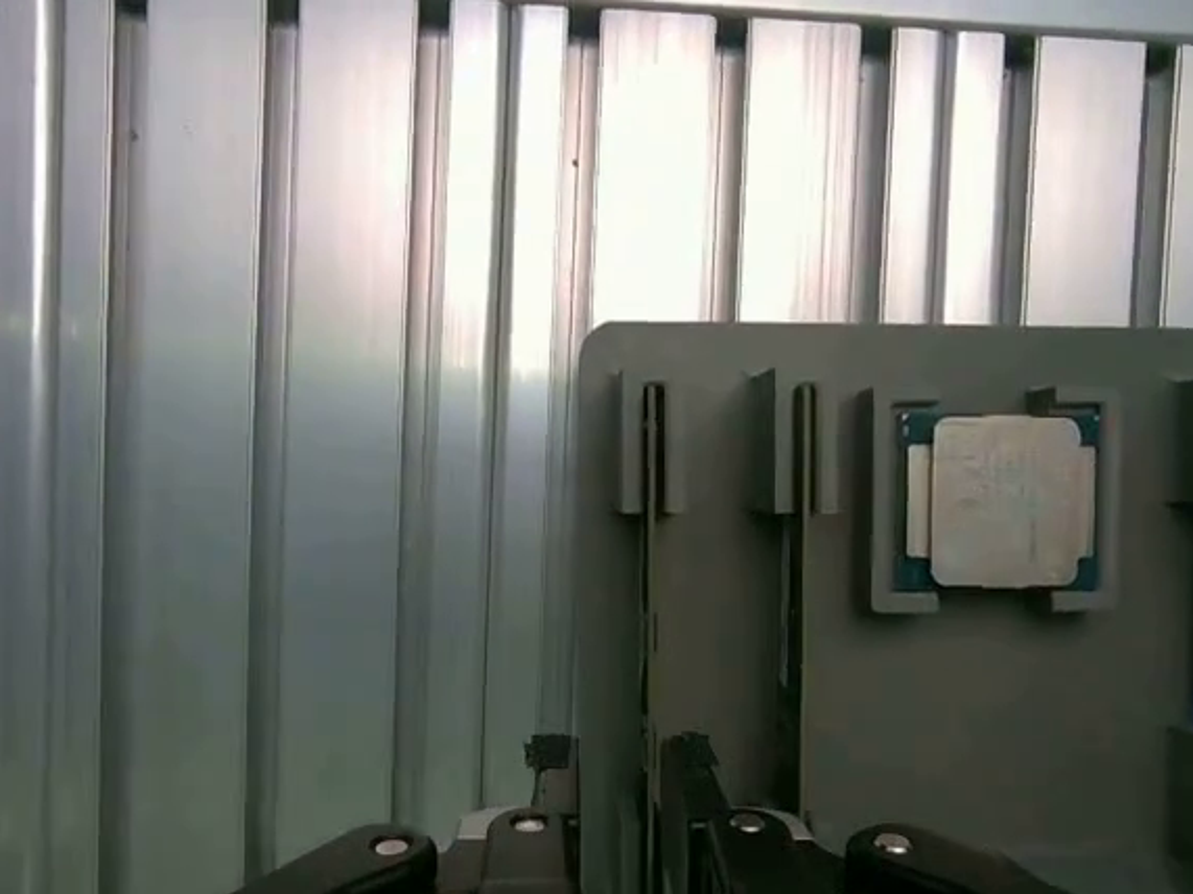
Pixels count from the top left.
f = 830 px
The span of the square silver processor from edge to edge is 4.3 cm.
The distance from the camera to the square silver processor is 20.4 cm.
